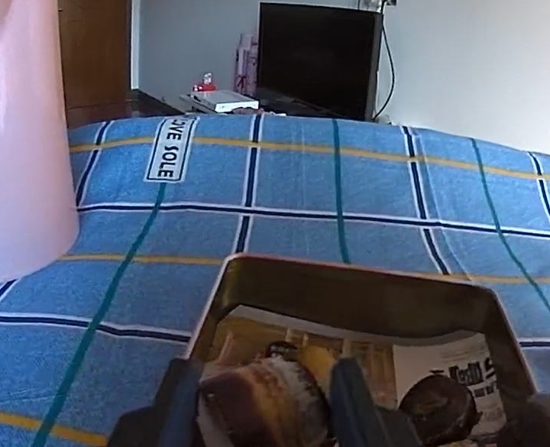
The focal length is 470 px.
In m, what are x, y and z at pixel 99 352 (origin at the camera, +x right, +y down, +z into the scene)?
(-0.094, 0.068, 0.230)

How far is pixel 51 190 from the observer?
30.7 cm

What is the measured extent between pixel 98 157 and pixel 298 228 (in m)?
0.21

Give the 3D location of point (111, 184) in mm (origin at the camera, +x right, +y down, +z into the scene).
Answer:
(-149, -37, 407)

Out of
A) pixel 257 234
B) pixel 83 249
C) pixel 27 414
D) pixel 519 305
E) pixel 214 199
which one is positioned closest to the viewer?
pixel 27 414

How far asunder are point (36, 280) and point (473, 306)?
0.28 m

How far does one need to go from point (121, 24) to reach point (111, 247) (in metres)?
4.30

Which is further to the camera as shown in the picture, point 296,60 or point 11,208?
point 296,60

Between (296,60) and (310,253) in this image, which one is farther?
(296,60)

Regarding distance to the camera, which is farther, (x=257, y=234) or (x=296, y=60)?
(x=296, y=60)

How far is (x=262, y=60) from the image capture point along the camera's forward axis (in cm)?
215.4

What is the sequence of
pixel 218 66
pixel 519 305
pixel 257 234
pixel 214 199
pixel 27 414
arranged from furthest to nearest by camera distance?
pixel 218 66
pixel 214 199
pixel 257 234
pixel 519 305
pixel 27 414

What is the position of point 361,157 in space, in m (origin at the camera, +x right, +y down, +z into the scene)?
(0.083, -0.064, 0.443)

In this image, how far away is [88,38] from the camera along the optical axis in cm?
382.8

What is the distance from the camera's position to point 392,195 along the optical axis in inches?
16.52

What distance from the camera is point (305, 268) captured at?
0.25 meters

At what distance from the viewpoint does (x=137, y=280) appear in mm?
298

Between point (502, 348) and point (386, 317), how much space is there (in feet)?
0.23

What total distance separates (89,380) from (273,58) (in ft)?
6.71

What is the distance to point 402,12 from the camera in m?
1.62

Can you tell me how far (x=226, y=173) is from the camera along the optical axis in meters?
0.42

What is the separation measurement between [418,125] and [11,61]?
63.52 inches

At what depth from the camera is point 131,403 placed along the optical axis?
0.663ft
